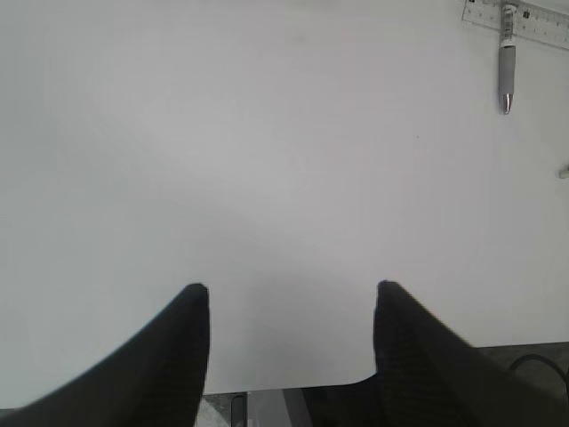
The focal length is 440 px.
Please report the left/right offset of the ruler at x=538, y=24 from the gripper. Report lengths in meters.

My estimate is 0.211 m right.

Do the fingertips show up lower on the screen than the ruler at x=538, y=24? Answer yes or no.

Yes.

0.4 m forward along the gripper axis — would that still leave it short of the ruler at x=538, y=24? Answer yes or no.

No.

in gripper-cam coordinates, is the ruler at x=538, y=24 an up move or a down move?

Up, in its own frame.

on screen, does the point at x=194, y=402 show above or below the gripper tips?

The point at x=194, y=402 appears below the gripper tips in the photo.

